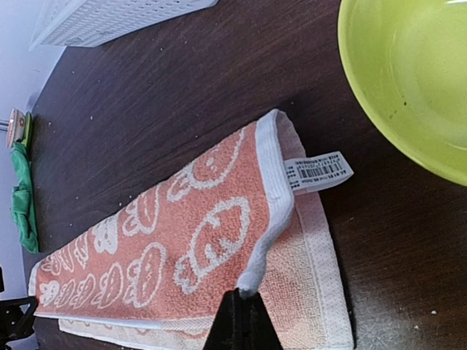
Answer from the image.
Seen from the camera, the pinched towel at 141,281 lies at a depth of 7.5 in.
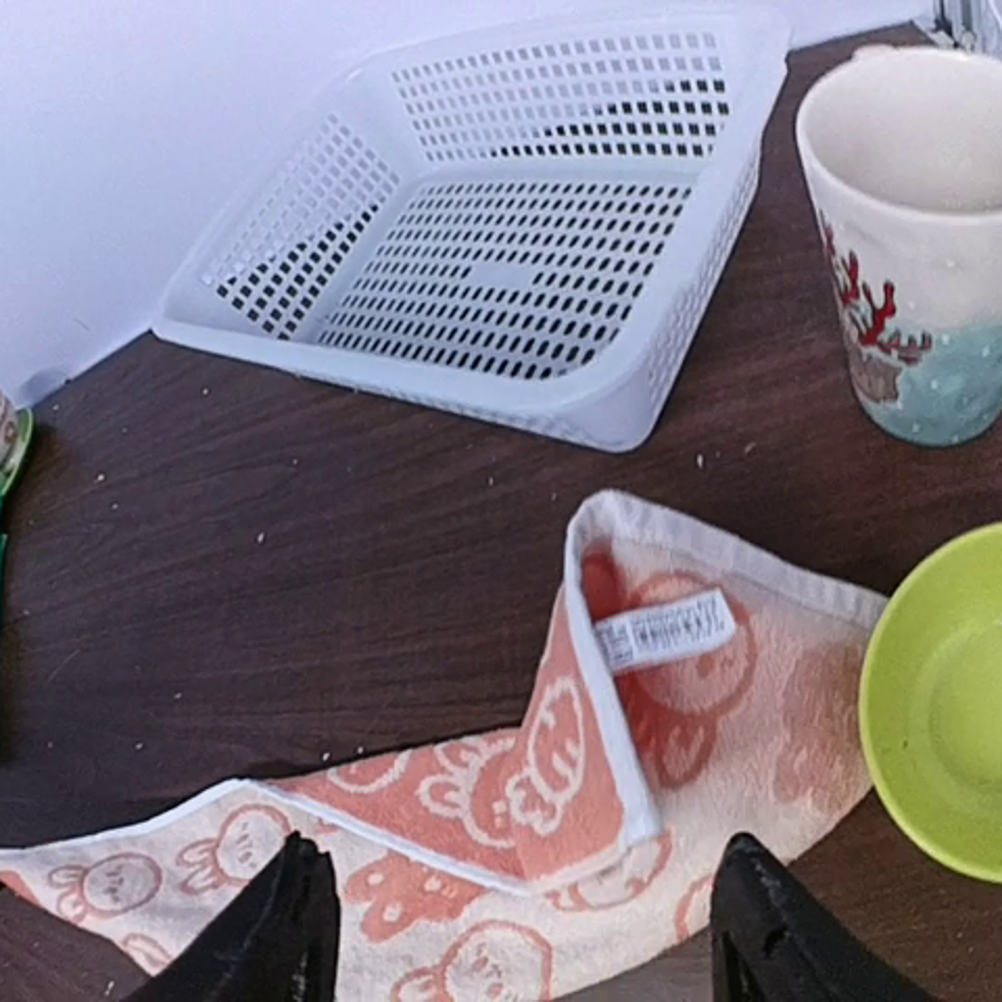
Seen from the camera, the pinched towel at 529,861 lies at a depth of 9.2 in.
